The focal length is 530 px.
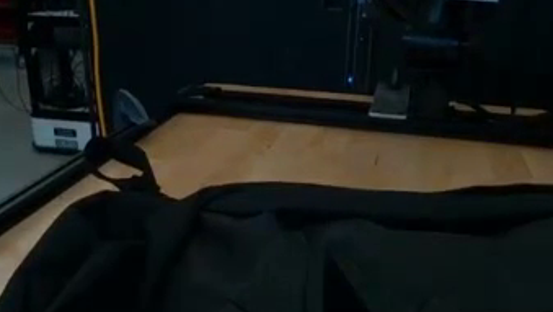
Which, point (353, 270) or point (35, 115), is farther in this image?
point (35, 115)

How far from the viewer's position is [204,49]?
1.485m

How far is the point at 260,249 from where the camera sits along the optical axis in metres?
0.325

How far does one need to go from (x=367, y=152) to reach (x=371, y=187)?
0.319ft

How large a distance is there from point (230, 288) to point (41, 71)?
3029mm

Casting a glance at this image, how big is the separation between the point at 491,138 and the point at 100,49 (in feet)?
4.083

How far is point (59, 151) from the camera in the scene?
3033 millimetres

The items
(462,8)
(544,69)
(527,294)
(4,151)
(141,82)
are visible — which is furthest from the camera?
(4,151)

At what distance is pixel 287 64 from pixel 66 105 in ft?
6.506

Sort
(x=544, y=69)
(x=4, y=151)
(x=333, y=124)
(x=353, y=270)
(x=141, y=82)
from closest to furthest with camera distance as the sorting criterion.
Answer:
1. (x=353, y=270)
2. (x=333, y=124)
3. (x=544, y=69)
4. (x=141, y=82)
5. (x=4, y=151)

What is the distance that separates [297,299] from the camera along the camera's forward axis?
7.4 centimetres

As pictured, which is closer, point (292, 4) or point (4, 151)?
point (292, 4)

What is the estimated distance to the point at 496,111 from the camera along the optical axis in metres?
0.784

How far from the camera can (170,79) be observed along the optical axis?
1.547 metres

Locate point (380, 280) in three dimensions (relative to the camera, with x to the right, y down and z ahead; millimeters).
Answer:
(16, 19, 81)

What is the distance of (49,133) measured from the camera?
3016mm

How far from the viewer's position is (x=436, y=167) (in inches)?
23.76

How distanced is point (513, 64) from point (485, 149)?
0.637 m

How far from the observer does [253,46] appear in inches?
56.69

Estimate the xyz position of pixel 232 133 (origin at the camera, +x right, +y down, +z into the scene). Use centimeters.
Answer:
(-5.9, -3.0, 70.4)

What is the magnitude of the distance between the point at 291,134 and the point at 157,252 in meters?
0.417

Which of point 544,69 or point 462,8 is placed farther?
point 544,69

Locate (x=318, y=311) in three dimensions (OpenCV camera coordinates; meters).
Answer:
(0.007, 0.028, 0.094)
